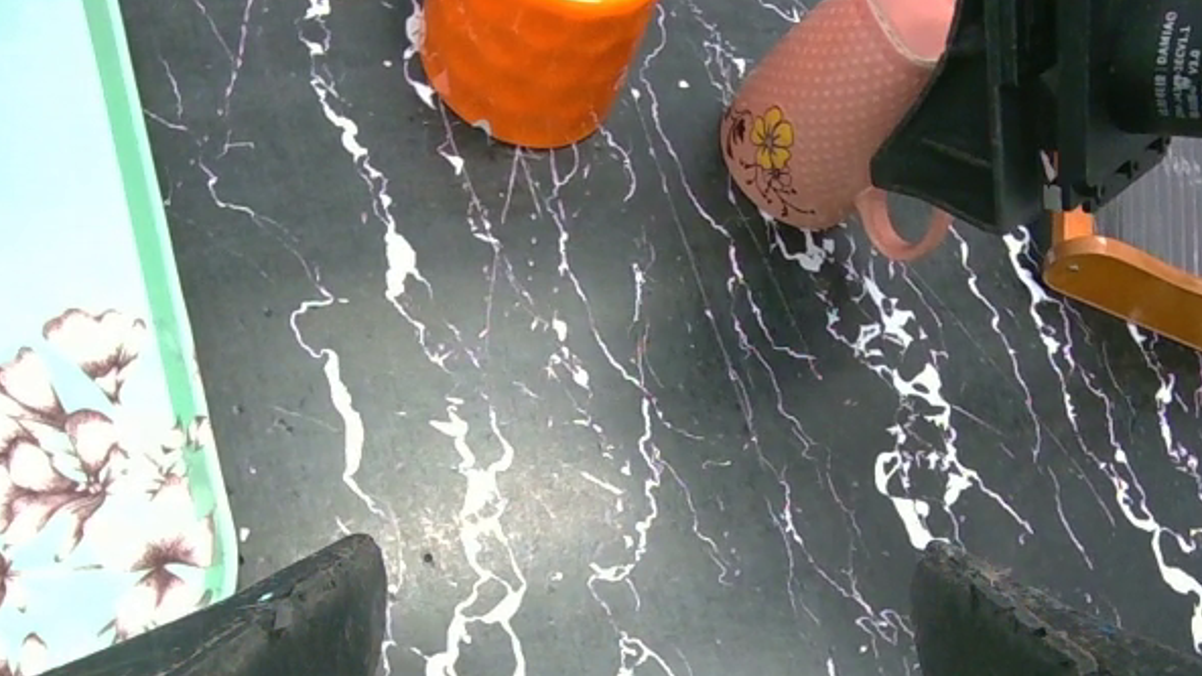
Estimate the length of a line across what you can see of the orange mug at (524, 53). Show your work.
Physical size: about 9.0 cm
Endpoints: (421, 53), (634, 53)
Size in the image = 634 - 421 = 213 px
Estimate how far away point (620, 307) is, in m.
0.376
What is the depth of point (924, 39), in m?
0.336
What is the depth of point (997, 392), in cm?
44.0
